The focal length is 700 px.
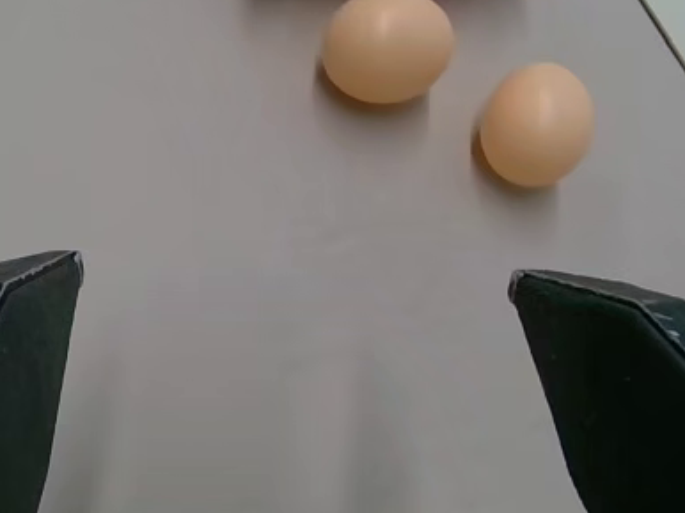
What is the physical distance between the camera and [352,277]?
224 mm

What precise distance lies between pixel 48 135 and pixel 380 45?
112 millimetres

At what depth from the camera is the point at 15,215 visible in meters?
0.185

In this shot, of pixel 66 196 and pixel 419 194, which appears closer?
pixel 66 196

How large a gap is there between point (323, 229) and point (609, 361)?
5.87 inches

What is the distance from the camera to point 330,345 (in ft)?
0.692

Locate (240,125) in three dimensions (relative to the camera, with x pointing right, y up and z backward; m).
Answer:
(-0.034, 0.043, -0.229)

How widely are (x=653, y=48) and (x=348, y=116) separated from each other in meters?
0.179

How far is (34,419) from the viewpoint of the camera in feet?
0.253

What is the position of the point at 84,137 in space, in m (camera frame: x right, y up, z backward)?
(-0.078, 0.036, -0.203)

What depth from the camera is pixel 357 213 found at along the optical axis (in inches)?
9.21

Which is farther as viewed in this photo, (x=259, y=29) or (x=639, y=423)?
(x=259, y=29)

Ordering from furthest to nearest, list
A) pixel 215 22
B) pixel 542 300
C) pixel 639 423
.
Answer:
pixel 215 22 → pixel 542 300 → pixel 639 423

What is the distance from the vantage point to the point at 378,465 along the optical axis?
0.201m

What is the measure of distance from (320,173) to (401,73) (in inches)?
1.73

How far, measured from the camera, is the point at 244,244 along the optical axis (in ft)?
0.695

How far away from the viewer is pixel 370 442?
20.3cm

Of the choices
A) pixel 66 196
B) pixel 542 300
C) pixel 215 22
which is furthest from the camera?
pixel 215 22

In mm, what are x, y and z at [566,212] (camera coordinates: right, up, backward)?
(82, 17, -273)

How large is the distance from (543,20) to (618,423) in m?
0.271

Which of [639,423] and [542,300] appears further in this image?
[542,300]

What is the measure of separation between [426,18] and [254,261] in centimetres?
10.5

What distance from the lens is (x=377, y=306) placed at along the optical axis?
0.733 ft
